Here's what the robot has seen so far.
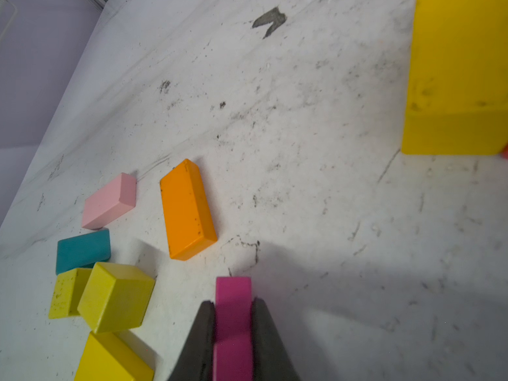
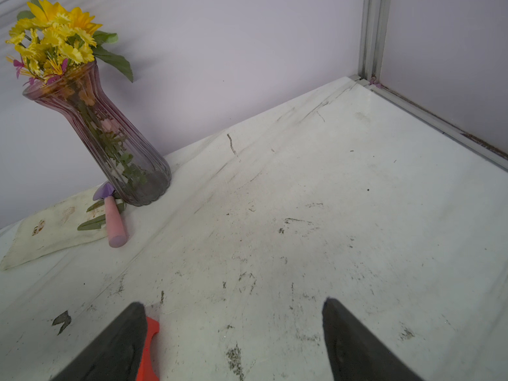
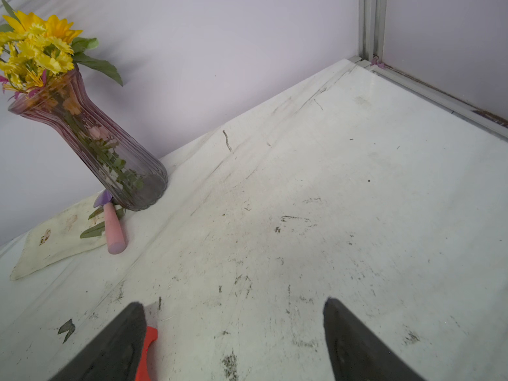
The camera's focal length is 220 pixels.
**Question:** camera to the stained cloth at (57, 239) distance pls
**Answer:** 0.400 meters.

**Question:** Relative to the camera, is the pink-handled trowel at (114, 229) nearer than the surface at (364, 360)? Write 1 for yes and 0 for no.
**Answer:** 0

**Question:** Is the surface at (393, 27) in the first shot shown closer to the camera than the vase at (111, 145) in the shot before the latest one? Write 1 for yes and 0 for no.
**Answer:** 1

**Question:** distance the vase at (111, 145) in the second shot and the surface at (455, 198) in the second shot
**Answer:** 0.448 meters.

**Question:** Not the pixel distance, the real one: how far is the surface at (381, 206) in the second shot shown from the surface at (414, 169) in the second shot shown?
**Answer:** 0.070 meters.

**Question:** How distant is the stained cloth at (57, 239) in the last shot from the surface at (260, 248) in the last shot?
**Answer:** 0.418 meters.

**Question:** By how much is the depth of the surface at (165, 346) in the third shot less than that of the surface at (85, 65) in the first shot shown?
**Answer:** 0.180 meters.

